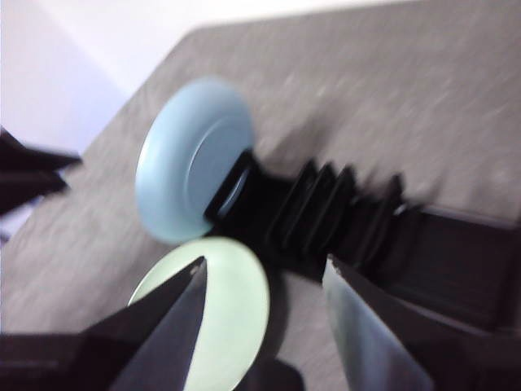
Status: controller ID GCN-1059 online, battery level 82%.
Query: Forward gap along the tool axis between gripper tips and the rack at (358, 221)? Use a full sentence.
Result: Along the gripper's pointing direction, the rack at (358, 221) lies ahead of the fingertips by 25.5 centimetres.
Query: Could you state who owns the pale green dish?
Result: The photo does not show who owns it.
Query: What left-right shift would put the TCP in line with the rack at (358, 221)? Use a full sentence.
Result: The left/right gap between the gripper fingers and the rack at (358, 221) measures 10.3 centimetres right.
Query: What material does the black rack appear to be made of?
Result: Apparently plastic
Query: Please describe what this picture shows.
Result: A light blue dish stands in a black rack on a grey surface, with a pale green dish in front of it and dark gripper fingers in the foreground.
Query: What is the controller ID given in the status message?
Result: GCN-1059
